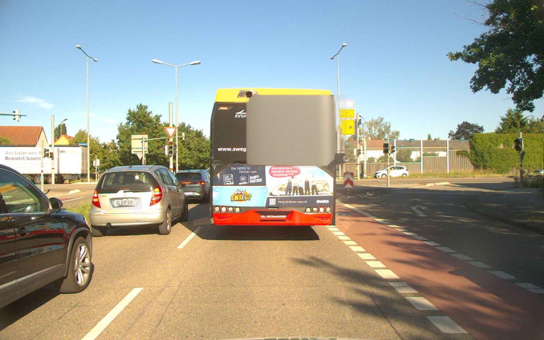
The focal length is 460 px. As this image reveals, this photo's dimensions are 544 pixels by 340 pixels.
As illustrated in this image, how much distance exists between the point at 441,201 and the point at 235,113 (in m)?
14.4

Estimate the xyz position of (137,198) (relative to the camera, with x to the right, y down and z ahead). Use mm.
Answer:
(-3111, 659, 10272)

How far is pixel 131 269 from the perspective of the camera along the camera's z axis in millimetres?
7073

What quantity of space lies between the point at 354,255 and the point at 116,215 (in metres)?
5.38

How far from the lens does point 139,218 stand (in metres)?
10.2

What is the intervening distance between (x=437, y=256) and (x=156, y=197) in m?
6.11

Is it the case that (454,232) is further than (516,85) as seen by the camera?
No

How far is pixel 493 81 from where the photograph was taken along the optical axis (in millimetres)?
14669

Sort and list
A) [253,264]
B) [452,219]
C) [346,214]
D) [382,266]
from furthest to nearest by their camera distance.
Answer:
[346,214]
[452,219]
[253,264]
[382,266]

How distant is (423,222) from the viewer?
13.2 meters

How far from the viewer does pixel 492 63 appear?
12625 millimetres

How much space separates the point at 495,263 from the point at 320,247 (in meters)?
3.07

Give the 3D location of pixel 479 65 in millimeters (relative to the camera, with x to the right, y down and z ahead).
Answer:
(5487, -2622, 12351)

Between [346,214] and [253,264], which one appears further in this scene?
[346,214]

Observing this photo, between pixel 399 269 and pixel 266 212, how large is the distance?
9.93 feet

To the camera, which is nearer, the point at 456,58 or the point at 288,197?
the point at 288,197

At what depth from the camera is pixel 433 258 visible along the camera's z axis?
797cm

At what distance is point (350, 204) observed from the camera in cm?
1909

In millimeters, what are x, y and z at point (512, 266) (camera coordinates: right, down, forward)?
(3791, 1518, 7364)

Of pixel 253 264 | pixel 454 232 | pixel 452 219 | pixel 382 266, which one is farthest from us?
pixel 452 219

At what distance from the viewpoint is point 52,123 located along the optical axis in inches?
1724

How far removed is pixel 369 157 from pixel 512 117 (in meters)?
29.2

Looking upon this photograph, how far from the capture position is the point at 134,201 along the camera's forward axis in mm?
10368
